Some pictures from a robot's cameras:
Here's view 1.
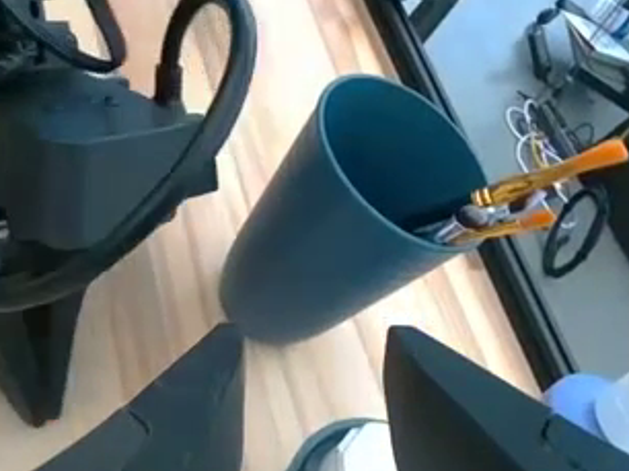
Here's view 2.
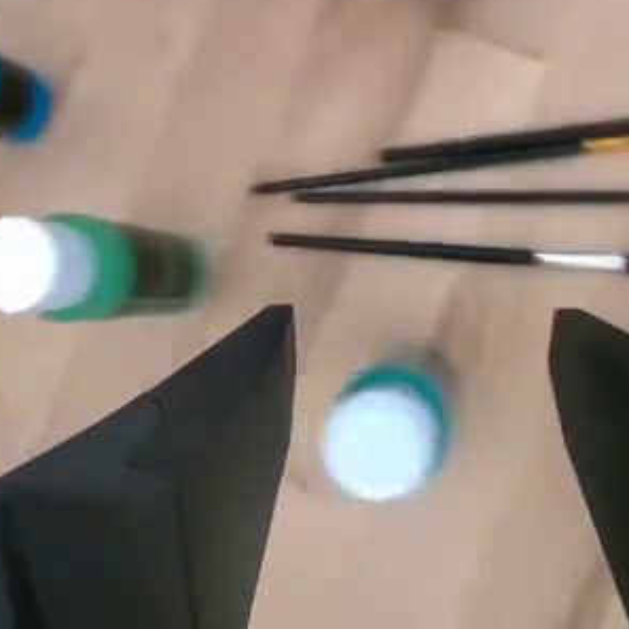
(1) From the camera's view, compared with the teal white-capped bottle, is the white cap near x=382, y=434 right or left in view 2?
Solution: right
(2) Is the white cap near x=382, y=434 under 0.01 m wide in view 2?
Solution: no
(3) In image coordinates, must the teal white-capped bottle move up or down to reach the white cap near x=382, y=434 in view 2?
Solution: down
